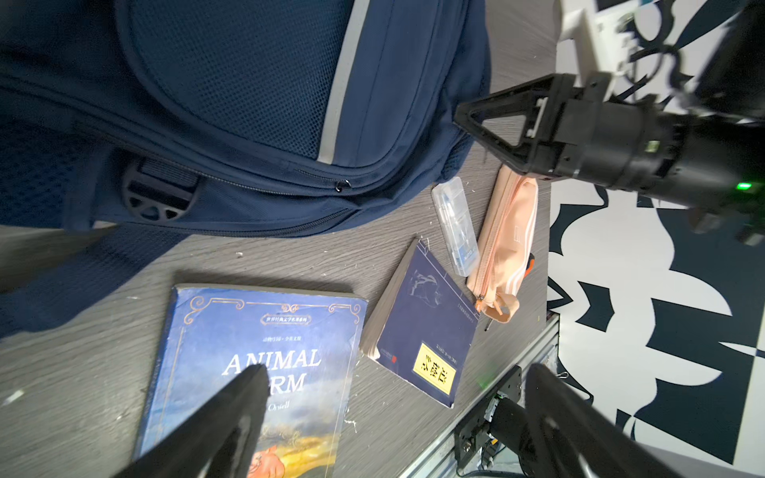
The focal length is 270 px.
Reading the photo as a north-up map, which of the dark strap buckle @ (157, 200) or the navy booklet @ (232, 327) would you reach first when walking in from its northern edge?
the dark strap buckle
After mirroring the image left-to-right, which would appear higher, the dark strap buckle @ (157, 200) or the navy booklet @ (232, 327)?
the dark strap buckle
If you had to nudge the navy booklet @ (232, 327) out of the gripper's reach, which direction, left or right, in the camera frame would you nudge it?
left
